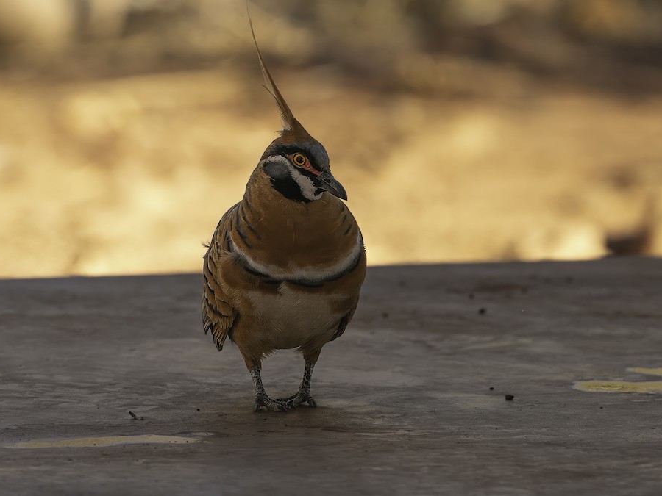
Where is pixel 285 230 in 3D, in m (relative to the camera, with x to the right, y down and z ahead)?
(-0.15, -0.06, 3.91)

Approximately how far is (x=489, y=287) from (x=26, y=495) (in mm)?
4046

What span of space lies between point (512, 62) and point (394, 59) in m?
1.72

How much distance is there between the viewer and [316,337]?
4143 millimetres

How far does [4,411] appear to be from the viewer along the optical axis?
13.3 ft

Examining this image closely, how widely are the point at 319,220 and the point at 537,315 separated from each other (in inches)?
90.0

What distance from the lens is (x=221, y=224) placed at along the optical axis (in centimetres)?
426

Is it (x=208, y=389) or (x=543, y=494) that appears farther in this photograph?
(x=208, y=389)

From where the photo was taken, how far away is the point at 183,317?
19.4ft

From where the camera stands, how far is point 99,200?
12.8m

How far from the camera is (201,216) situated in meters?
12.5

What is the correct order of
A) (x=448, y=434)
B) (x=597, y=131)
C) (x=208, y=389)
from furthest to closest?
(x=597, y=131), (x=208, y=389), (x=448, y=434)

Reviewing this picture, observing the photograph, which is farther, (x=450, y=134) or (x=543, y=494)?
(x=450, y=134)

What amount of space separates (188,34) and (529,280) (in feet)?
42.8

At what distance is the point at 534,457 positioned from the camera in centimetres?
342

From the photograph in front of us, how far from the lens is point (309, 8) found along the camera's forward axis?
20690mm

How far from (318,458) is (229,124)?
1148 centimetres

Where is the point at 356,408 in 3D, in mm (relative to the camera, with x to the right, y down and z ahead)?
(89, 568, 4210)

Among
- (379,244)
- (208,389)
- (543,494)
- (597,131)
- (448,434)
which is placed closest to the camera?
(543,494)

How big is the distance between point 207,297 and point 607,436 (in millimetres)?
1515

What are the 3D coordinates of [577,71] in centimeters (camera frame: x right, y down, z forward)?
(357, -257, 1727)

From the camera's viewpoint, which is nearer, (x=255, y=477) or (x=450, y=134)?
(x=255, y=477)

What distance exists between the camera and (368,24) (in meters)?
20.1
